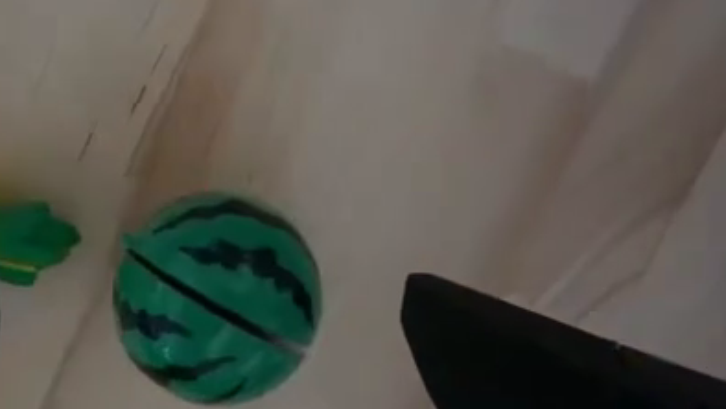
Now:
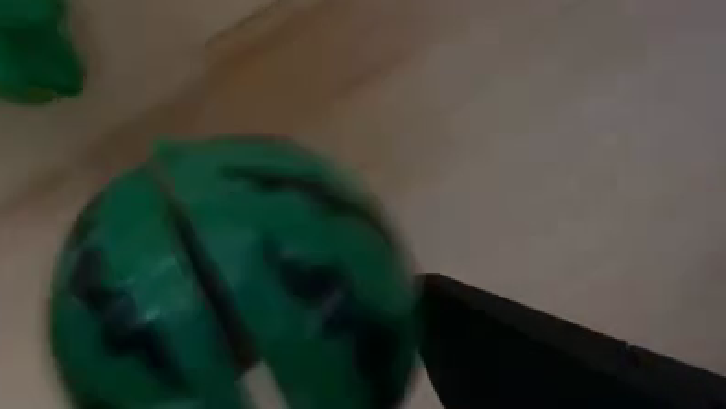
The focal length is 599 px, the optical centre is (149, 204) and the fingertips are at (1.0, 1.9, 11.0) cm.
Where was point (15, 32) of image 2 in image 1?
[33, 232]
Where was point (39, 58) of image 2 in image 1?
[50, 234]
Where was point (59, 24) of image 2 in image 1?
[50, 214]
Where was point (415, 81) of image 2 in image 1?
[238, 118]
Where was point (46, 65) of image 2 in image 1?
[55, 235]
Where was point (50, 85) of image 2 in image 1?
[63, 243]
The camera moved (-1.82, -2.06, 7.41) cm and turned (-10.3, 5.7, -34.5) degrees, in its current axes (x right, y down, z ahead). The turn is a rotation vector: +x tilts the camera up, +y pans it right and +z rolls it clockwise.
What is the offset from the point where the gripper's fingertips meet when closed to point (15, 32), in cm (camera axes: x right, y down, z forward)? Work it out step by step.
Same point in image 1: (33, 232)
Lens distortion: small
With the camera's turn undone = (33, 232) rotated by (10.3, -5.7, 34.5) degrees = (8, 38)
Parallax in x = 8 - 15 = -7 px, too small to triangulate
Depth by eye ≈ 9.2 cm
Right of the camera = (x - centre x) · depth / focal length = (15 - 149) · 9.2 / 599 = -2.1 cm
Down from the camera = (y - centre y) · depth / focal length = (32 - 204) · 9.2 / 599 = -2.6 cm
From the fingertips = (right, down, depth) - fingertips = (-2.1, -2.6, 9.2) - (1.0, 1.9, 11.0) = (-3.1, -4.5, -1.8) cm
Is that point where the fingertips would close? no
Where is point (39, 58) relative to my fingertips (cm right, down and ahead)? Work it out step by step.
Same point in image 1: (50, 234)
Lens distortion: small, but the shift is too small to rely on once the turn is undone
Depth by eye ≈ 9.6 cm
Right of the camera = (x - centre x) · depth / focal length = (39 - 149) · 9.6 / 599 = -1.8 cm
Down from the camera = (y - centre y) · depth / focal length = (58 - 204) · 9.6 / 599 = -2.3 cm
From the fingertips = (right, down, depth) - fingertips = (-1.8, -2.3, 9.6) - (1.0, 1.9, 11.0) = (-2.8, -4.2, -1.4) cm
Is that point where the fingertips would close? no
